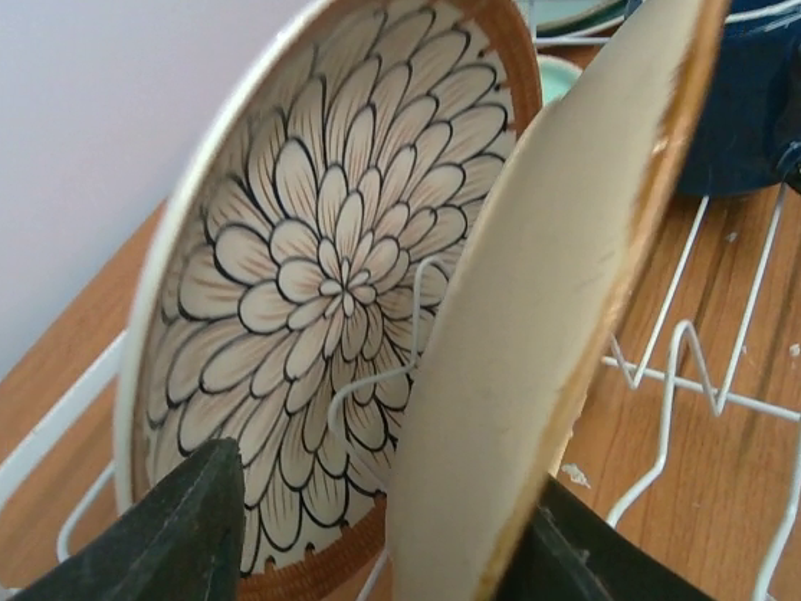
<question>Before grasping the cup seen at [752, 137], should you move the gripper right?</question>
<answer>yes</answer>
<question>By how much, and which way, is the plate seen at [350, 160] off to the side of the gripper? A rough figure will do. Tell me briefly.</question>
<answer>2 mm left.</answer>
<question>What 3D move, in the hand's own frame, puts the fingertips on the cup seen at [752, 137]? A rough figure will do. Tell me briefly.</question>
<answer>Move 177 mm right, 21 mm up and 181 mm forward.</answer>
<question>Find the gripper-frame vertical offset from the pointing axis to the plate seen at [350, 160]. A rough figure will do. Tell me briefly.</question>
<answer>Go 28 mm up.</answer>
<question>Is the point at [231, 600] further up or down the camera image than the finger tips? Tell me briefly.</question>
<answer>The point at [231, 600] is further down in the camera image.</answer>
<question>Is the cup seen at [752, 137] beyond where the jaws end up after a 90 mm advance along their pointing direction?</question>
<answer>yes</answer>
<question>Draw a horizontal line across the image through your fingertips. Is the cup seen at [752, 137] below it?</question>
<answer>No.</answer>
